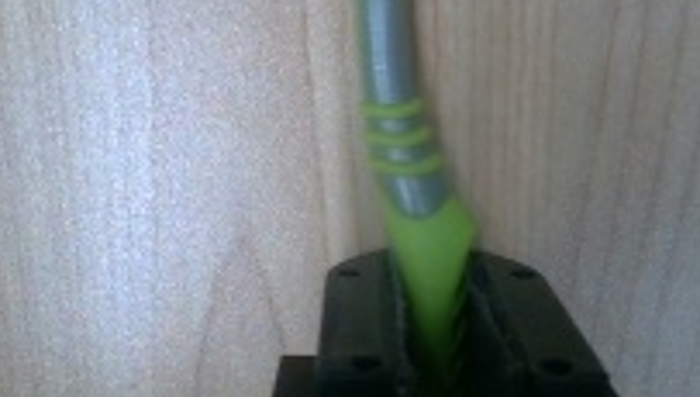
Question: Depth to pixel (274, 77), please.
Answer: 101 mm.

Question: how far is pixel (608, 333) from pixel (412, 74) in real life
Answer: 46 mm.

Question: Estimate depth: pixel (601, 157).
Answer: 101 mm.

